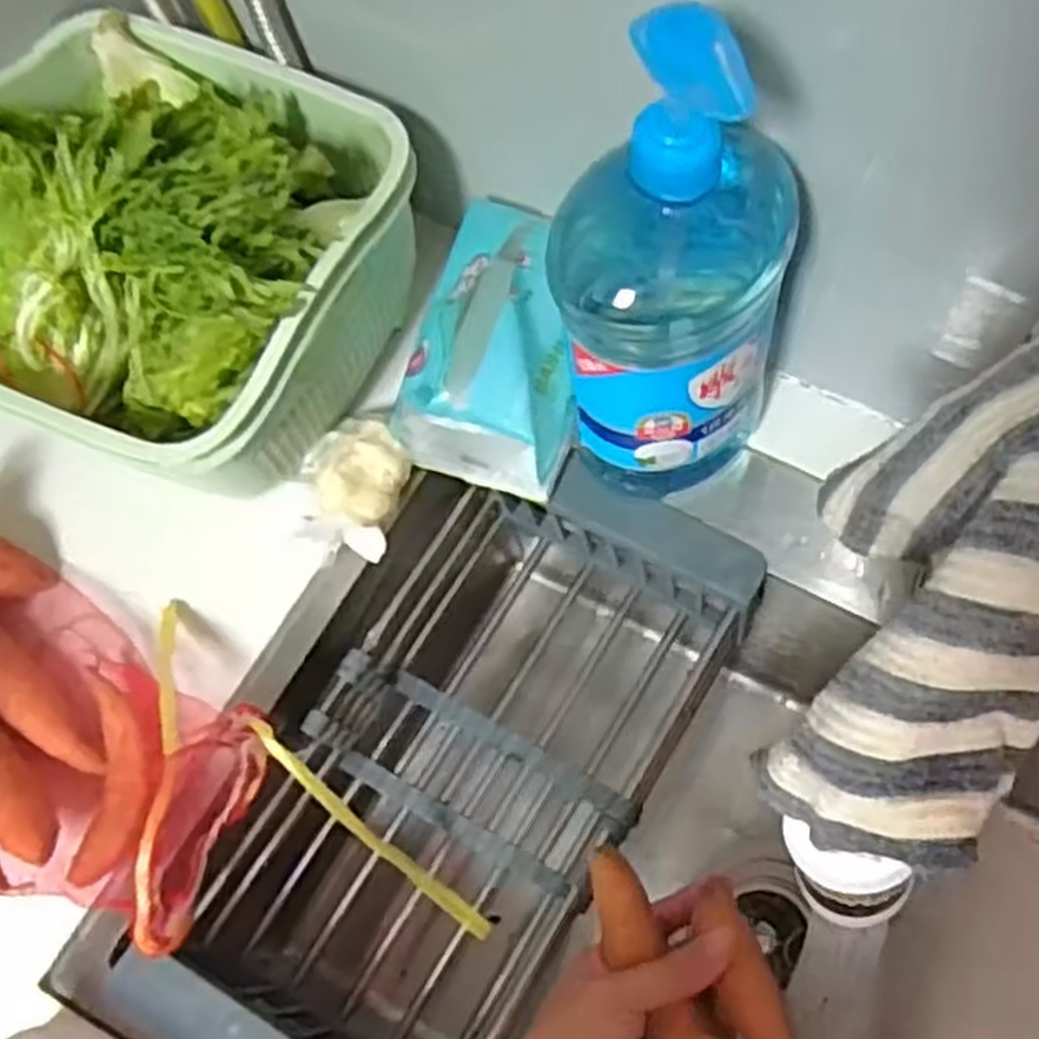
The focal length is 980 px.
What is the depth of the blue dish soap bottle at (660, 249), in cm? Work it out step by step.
Opposite edges: (722, 14), (619, 483)
True size ≈ 22.6 cm
Size in the image = √((722 - 619)² + (483 - 14)²) = 480 px
Distance from the camera = focal length × true size / size in the image = 980 × 22.6 / 480 = 46.1 cm
